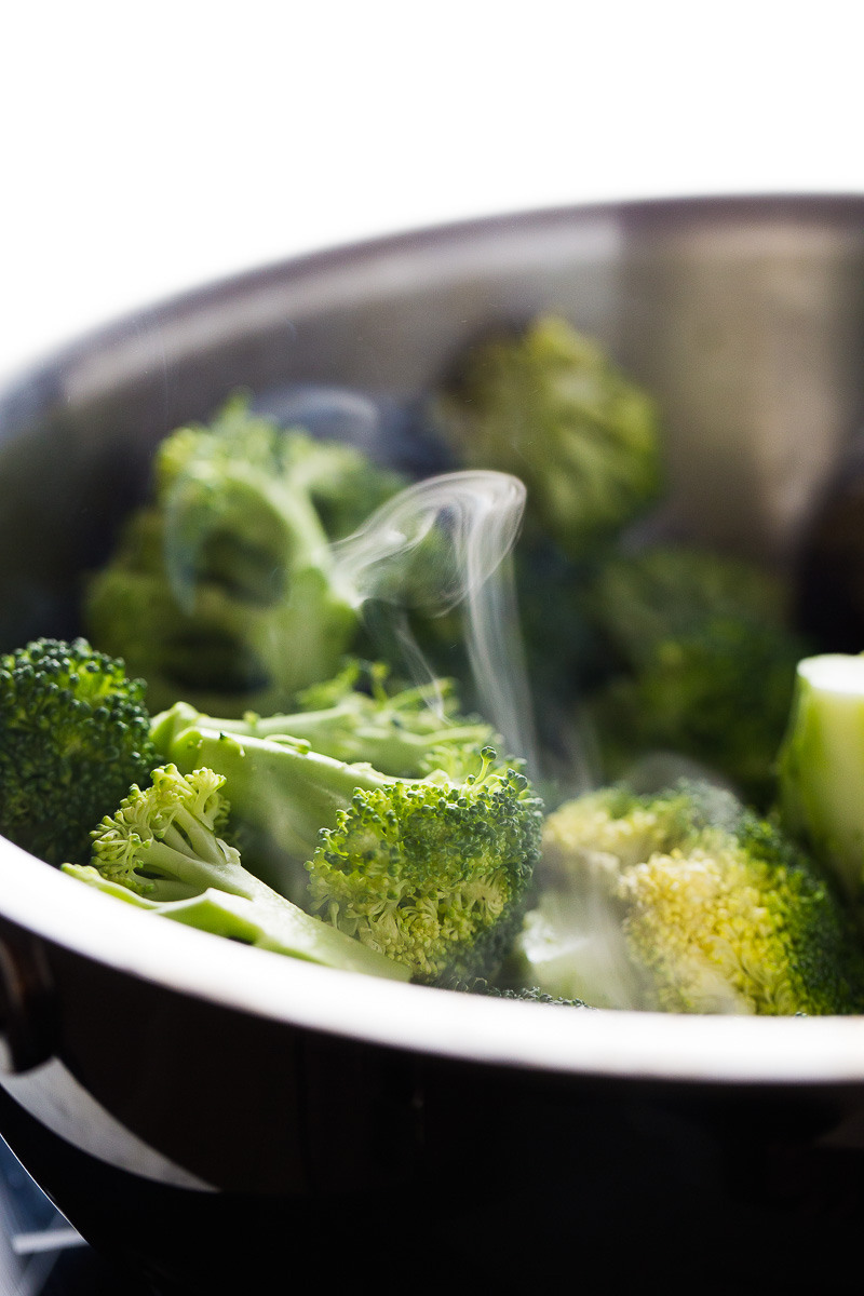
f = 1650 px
Please tell me whether the steamed vegetable at (385, 840) or the surface at (151, 998) is farther from the camera.
steamed vegetable at (385, 840)
Which one is more distant from the lens: the surface at (226, 750) or the surface at (83, 1082)?
surface at (226, 750)
The broccoli stem at (255, 925) is how far from the camera in cm? Number only.
28.6
Now find how far the broccoli stem at (255, 925) is from the surface at (151, 998). Give it in cm. Number only.
3.4
Find the distance between the surface at (396, 1048) and the camera. Give it in cm. Number only.
24.4
I need the actual distance from the steamed vegetable at (385, 840) to the surface at (396, 1048), not the on-screen one. Give it in cm. Number only.
6.1
